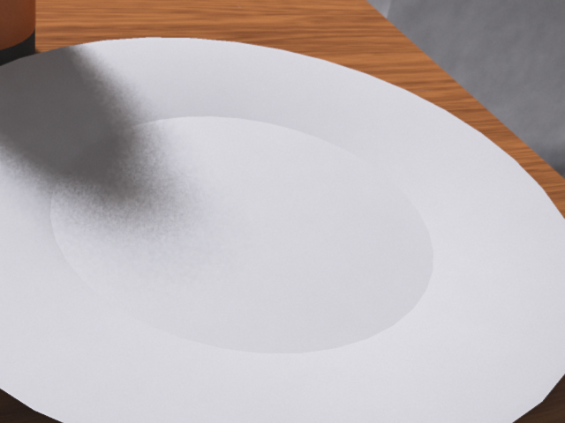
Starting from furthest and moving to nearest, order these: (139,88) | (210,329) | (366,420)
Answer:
(139,88) → (210,329) → (366,420)

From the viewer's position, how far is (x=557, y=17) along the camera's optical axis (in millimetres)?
1493

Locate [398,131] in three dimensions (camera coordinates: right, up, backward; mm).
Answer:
(48, 33, -349)

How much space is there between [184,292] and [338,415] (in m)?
0.066

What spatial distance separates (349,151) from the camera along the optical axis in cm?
34.2

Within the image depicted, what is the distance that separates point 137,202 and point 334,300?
0.252 ft

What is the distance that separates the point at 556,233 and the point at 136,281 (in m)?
0.150

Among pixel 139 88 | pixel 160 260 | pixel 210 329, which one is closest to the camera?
pixel 210 329

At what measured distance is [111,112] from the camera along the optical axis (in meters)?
0.327

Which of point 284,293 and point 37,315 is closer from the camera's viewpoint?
point 37,315

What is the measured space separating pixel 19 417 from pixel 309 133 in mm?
177

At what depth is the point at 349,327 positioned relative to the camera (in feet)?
0.840

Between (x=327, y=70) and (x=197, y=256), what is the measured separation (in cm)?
13.9

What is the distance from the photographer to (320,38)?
44.1 centimetres

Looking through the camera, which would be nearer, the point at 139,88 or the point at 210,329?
the point at 210,329

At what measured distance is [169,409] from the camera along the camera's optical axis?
0.207 m

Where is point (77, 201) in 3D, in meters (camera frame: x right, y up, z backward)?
(-0.069, 0.003, -0.282)

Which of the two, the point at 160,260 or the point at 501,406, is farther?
the point at 160,260

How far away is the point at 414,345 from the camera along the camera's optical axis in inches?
9.80

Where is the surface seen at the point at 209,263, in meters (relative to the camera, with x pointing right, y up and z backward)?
(-0.023, -0.017, -0.269)

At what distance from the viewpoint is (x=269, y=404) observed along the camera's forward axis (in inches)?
8.49

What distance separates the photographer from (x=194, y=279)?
26.1 cm

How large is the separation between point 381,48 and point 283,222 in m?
0.183
